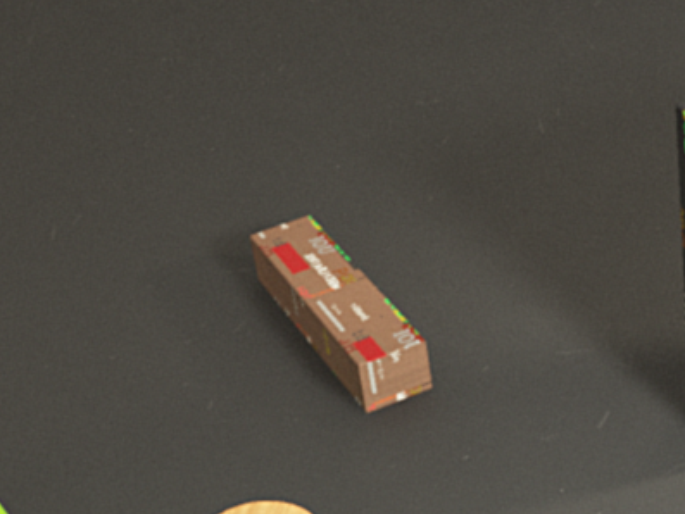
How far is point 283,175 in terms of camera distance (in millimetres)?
1399

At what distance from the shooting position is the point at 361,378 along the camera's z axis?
108.9cm

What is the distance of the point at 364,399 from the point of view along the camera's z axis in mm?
1098

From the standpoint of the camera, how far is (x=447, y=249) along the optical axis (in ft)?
4.143

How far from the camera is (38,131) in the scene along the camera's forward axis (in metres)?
1.533

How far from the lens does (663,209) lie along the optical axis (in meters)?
1.266

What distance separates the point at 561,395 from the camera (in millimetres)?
1088

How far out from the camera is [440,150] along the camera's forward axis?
139.6cm

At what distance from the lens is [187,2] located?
174.5cm
